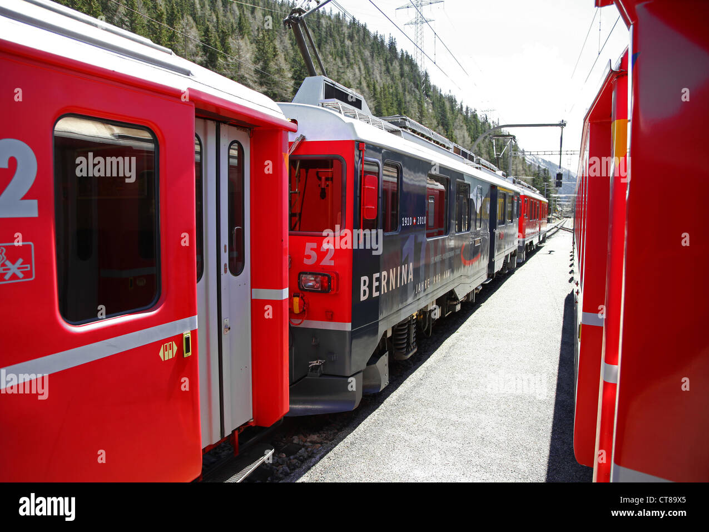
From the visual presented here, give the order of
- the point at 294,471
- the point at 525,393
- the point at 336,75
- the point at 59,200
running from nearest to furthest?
the point at 59,200
the point at 294,471
the point at 525,393
the point at 336,75

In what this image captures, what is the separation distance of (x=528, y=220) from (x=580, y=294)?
679 inches

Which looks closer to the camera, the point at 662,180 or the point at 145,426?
the point at 662,180

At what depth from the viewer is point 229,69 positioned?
160ft

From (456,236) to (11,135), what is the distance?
6.88m

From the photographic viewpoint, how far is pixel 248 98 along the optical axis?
332cm

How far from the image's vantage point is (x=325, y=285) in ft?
15.1

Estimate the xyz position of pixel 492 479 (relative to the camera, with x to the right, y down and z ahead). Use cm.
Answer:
(111, 172, 398)

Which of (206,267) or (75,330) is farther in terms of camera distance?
(206,267)

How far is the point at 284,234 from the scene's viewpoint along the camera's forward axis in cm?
366

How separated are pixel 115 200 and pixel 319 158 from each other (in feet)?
8.26

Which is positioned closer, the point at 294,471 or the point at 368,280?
the point at 294,471

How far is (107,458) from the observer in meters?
2.23

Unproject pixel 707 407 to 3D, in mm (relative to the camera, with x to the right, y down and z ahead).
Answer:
(1259, 503, 1767)

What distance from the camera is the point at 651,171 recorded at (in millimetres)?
1762

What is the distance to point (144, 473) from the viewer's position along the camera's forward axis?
2.45m

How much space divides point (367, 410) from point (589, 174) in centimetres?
322

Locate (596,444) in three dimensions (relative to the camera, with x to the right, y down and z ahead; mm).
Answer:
(1225, 906, 2505)

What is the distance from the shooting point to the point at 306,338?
4.71 meters

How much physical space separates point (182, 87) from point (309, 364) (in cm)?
283

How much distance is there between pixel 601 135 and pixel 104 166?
3.23 m

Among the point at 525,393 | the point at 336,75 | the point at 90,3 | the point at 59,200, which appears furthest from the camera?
the point at 336,75

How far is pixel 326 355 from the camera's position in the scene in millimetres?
4671
